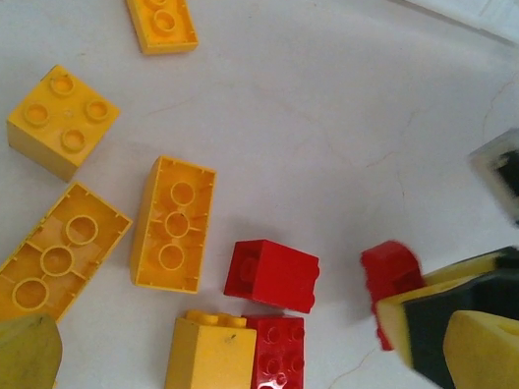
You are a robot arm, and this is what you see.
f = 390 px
<question>how far is the hand from the yellow brick at x=173, y=218 at the finger tips</question>
<answer>about 10.8 cm</answer>
<question>In a straight line, how far is the yellow lego at x=62, y=120 from the fingertips?</question>
<answer>about 11.6 cm</answer>
